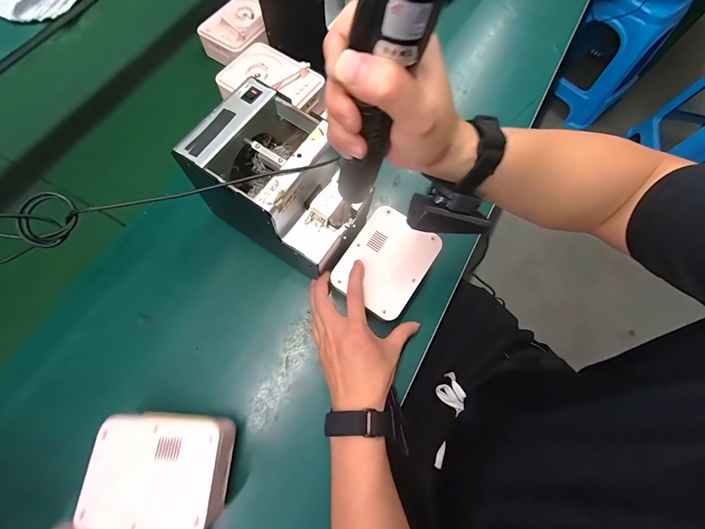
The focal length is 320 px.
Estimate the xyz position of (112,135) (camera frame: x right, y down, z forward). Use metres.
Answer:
(-0.395, -0.213, 0.531)

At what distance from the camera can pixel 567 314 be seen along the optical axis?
3.978 ft

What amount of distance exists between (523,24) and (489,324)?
1.920 ft

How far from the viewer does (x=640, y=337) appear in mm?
1164

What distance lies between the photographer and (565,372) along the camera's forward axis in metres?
0.51

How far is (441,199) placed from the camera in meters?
0.27

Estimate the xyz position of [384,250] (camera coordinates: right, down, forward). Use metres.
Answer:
(0.041, -0.018, 0.406)

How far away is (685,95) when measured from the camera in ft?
4.13

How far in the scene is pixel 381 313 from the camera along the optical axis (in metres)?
0.39

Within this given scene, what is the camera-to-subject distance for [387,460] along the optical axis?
0.33 m

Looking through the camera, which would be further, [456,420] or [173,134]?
[173,134]

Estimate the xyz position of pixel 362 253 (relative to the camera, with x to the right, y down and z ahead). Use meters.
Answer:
(0.013, -0.014, 0.410)

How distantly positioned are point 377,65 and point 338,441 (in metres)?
0.33

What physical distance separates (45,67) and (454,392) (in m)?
0.91

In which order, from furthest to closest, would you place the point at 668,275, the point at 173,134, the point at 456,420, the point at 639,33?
the point at 639,33 → the point at 173,134 → the point at 456,420 → the point at 668,275

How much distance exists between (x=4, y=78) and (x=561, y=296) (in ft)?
5.20

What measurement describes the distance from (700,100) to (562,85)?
491mm

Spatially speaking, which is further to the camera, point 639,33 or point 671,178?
point 639,33

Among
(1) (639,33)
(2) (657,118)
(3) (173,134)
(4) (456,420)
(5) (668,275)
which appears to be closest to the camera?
(5) (668,275)

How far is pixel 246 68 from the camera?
0.43 metres

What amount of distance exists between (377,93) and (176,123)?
21.26 inches

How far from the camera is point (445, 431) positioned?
0.47m

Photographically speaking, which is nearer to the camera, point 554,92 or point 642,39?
point 642,39
